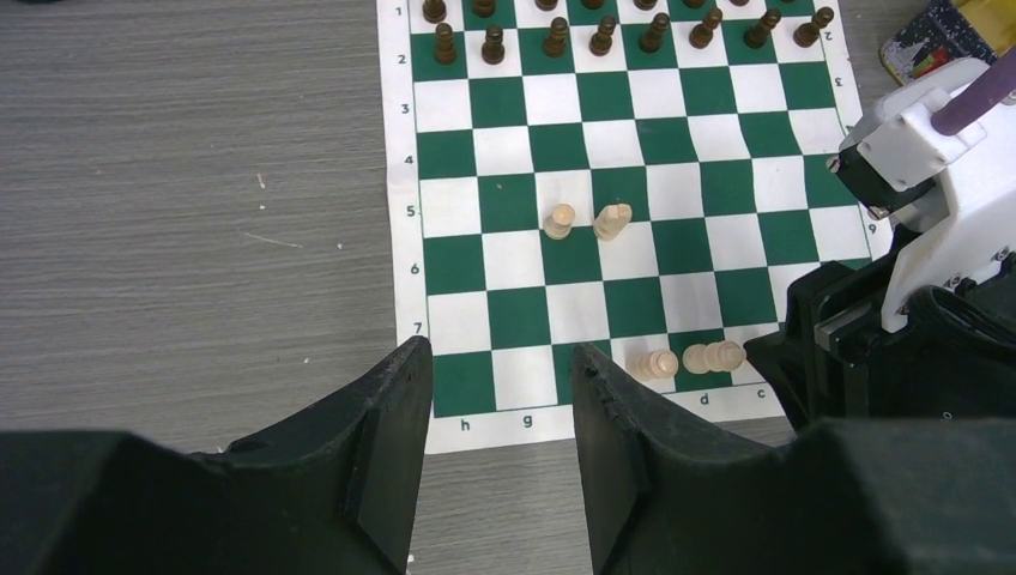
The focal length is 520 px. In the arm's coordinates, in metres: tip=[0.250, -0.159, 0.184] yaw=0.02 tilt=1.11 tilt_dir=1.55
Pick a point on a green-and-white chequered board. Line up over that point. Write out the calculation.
Green-and-white chequered board: at (689, 132)
Spot straight below the gripper: (478, 386)
Offset right in the picture ~ 0.140 m
Offset up in the picture ~ 0.170 m
Picture right, in the arm's axes = (cos(yaw), sin(yaw)) = (cos(0.02), sin(0.02)) = (1.000, 0.020)
Picture up, in the arm's axes = (-sin(yaw), cos(yaw)) = (-0.020, 1.000)
Move = offset right * picture right + offset up * picture up = 0.140 * (1.000, 0.020) + 0.170 * (-0.020, 1.000) = (0.137, 0.173) m
Goal = tip + move = (0.250, -0.159) + (0.137, 0.173) = (0.387, 0.014) m
Distance to move = sqrt(0.137**2 + 0.173**2) = 0.221 m
Lined up before the move (within 0.02 m)? 0.221 >= 0.02, so no
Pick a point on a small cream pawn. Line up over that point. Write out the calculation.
Small cream pawn: at (558, 222)
Spot straight below the gripper: (478, 386)
Offset right in the picture ~ 0.045 m
Offset up in the picture ~ 0.093 m
Picture right, in the arm's axes = (cos(yaw), sin(yaw)) = (cos(0.02), sin(0.02)) = (1.000, 0.020)
Picture up, in the arm's axes = (-sin(yaw), cos(yaw)) = (-0.020, 1.000)
Move = offset right * picture right + offset up * picture up = 0.045 * (1.000, 0.020) + 0.093 * (-0.020, 1.000) = (0.043, 0.094) m
Goal = tip + move = (0.250, -0.159) + (0.043, 0.094) = (0.293, -0.065) m
Distance to move = sqrt(0.043**2 + 0.094**2) = 0.103 m
Lined up before the move (within 0.02 m)? 0.103 >= 0.02, so no
